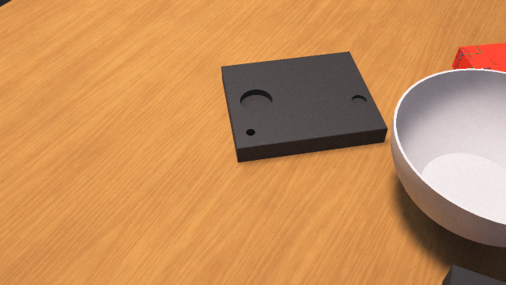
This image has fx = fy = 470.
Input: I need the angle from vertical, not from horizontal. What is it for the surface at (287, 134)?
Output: approximately 90 deg
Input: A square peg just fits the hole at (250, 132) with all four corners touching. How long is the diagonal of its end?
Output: approximately 1 centimeter
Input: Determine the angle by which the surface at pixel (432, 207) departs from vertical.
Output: approximately 11 deg
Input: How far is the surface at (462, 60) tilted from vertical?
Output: approximately 0 deg
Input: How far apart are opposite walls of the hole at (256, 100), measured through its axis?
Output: approximately 4 centimeters
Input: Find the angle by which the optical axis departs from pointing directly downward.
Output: approximately 42 deg
